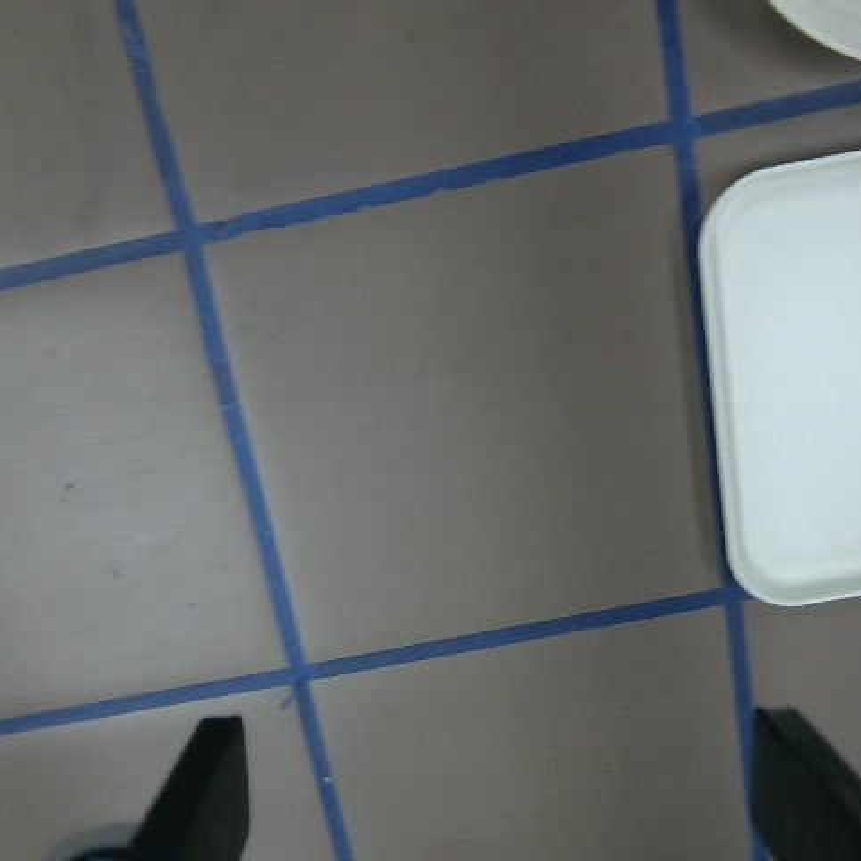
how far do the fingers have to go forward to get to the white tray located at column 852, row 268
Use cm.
The white tray located at column 852, row 268 is 25.8 centimeters ahead.
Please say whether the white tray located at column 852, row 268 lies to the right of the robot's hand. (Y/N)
Y.
